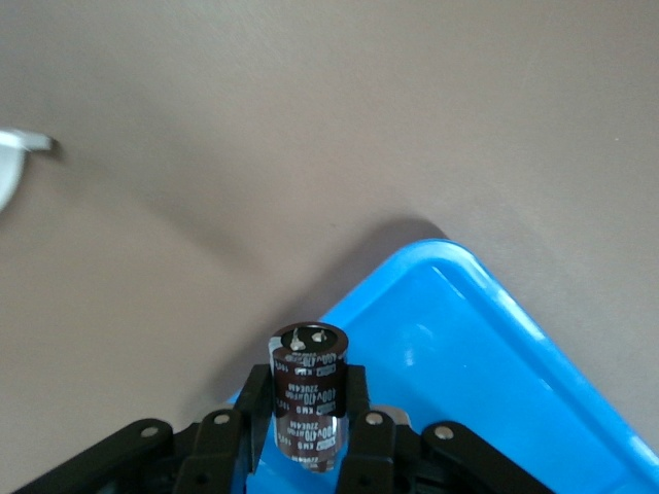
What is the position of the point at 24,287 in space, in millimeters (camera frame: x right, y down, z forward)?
(-223, 26, 285)

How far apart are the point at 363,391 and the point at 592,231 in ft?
0.745

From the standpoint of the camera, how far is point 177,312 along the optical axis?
292mm

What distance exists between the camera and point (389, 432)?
0.112 meters

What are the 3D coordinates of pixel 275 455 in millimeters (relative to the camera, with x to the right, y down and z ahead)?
(-47, 169, 328)

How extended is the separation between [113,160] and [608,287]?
0.356 metres

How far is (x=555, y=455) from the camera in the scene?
0.330m

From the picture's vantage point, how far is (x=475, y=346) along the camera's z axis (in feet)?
0.982

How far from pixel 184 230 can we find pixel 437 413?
23.8 cm

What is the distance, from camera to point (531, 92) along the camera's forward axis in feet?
0.817

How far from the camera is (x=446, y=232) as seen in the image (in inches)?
10.83

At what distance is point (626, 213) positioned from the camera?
272 millimetres

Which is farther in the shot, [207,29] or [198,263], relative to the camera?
[198,263]

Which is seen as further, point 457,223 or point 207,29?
point 457,223

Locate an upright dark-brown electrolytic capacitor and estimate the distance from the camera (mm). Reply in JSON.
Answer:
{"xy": [309, 392], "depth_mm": 144}

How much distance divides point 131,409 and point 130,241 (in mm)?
140

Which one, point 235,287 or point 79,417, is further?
point 79,417

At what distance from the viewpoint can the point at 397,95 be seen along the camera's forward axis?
0.249 metres
